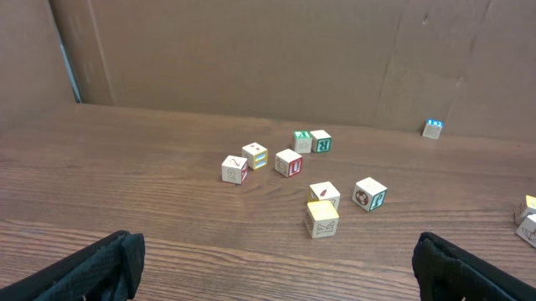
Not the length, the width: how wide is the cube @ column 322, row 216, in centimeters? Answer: I'd estimate 3.8cm.
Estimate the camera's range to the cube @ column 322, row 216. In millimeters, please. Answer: 311mm, roughly.
